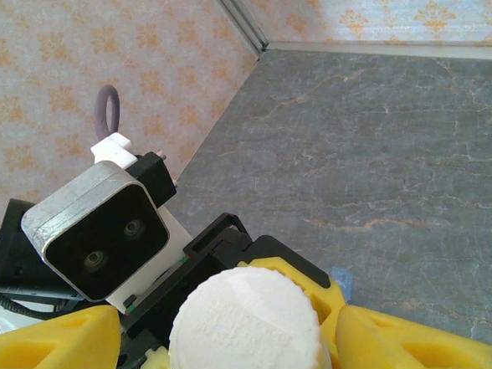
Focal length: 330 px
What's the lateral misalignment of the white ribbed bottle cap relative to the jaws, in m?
0.005 metres right
